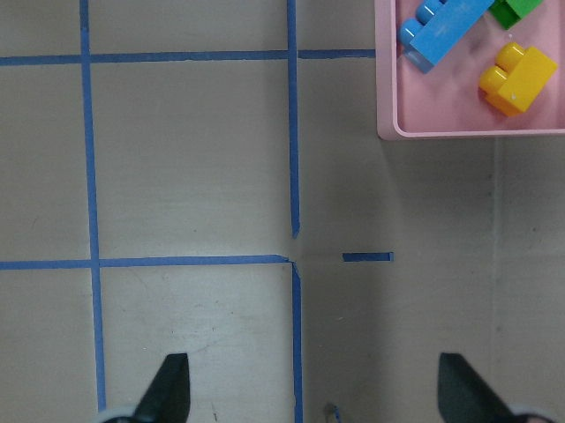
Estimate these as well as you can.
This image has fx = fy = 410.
### How far from the tips of my gripper is the blue block in centimeters?
approx. 39.9 centimeters

